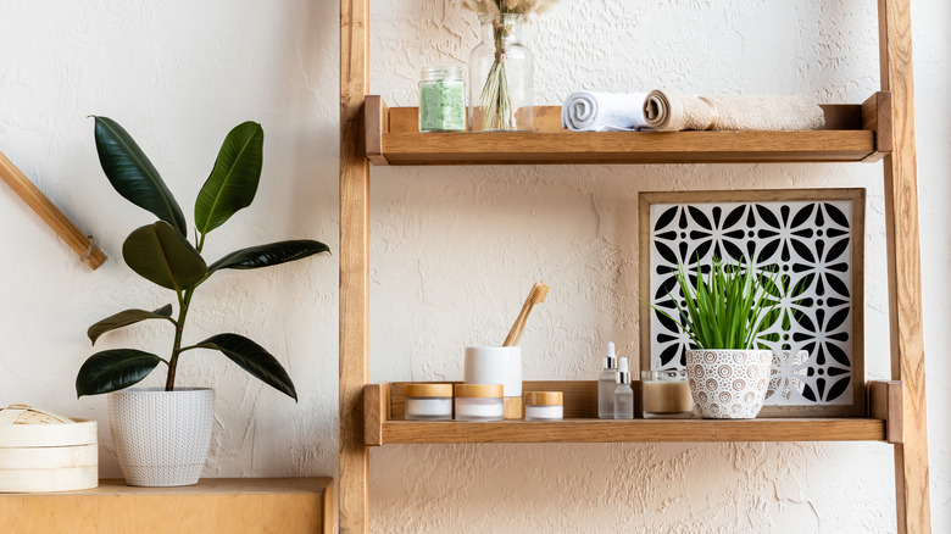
Hey, how wide's the clear glass vase? Give it in m. Roughly is fine.
~0.1 meters

0.14 meters of clearance, enough for the glass jar with green bath salts located at (443,100)?
yes

Please report the distance between the lens and the rolled white towel located at (602,111). Give it in m. Roughly is fine.
~2.0 meters

how far is it the rolled beige towel located at (730,112) to the glass jar with green bath salts located at (443,100)
Give it in m. Roughly is fine.
~0.4 meters

Checking: how far is the rolled white towel located at (602,111) from the white patterned ceramic pot located at (161,434)? Give it in m. Roughly is fine.
~0.8 meters

would the white patterned ceramic pot located at (161,434) be more than 0.06 meters across
yes

